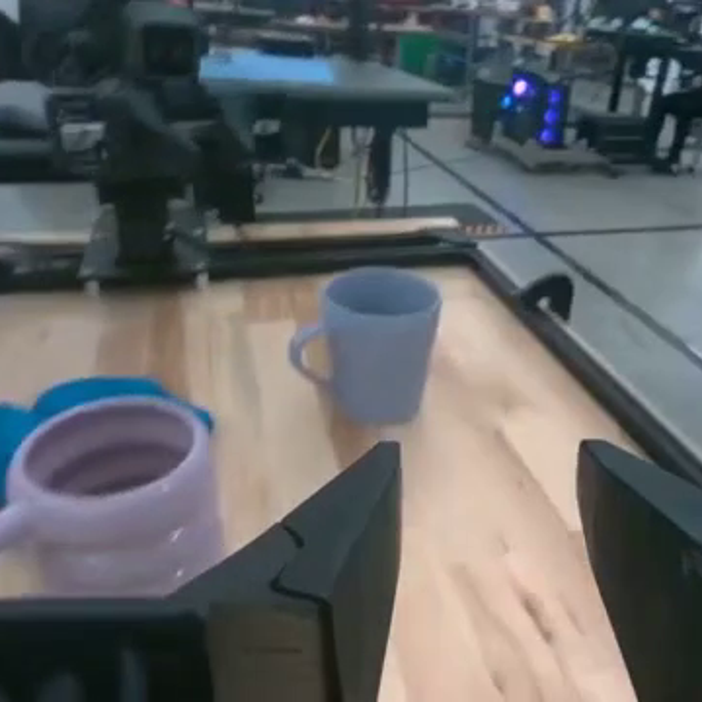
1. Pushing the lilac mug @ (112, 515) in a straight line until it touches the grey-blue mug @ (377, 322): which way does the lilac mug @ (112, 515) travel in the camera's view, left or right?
right
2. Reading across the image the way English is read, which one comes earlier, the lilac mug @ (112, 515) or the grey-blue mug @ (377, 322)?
the lilac mug
